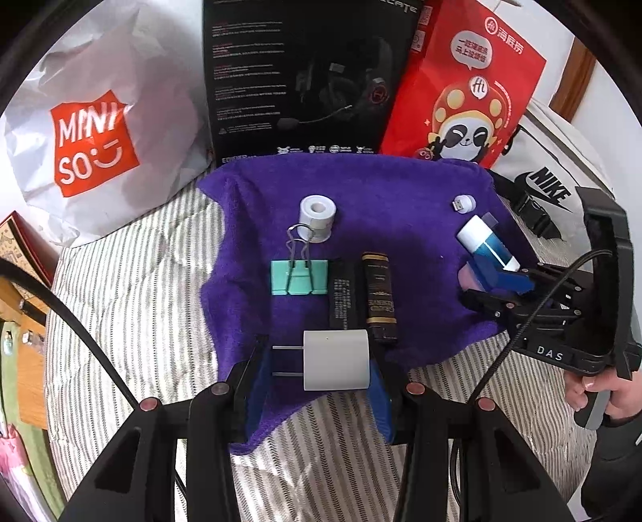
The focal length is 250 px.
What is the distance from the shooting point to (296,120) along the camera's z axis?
226mm

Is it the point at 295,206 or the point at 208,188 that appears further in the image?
the point at 295,206

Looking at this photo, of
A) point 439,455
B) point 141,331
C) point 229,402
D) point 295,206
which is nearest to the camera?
point 439,455

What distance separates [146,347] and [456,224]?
1.113ft

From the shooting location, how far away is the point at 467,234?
0.707 ft

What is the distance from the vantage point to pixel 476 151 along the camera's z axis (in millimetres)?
284

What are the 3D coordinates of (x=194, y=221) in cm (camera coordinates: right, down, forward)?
(-12.3, -5.8, 22.1)

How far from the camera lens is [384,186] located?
0.261 m

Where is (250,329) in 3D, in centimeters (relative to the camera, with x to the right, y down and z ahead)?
(-4.0, 3.1, 14.4)

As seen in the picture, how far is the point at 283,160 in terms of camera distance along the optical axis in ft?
0.730

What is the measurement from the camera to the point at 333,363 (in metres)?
0.098

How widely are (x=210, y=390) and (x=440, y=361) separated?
0.174m

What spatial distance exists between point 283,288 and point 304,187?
11.6cm

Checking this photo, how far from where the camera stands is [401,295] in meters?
0.200

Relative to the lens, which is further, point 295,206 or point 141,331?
point 295,206

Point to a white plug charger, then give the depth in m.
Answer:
(336,360), 0.099 m

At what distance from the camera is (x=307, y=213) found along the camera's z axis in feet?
0.631

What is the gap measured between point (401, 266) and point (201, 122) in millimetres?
255
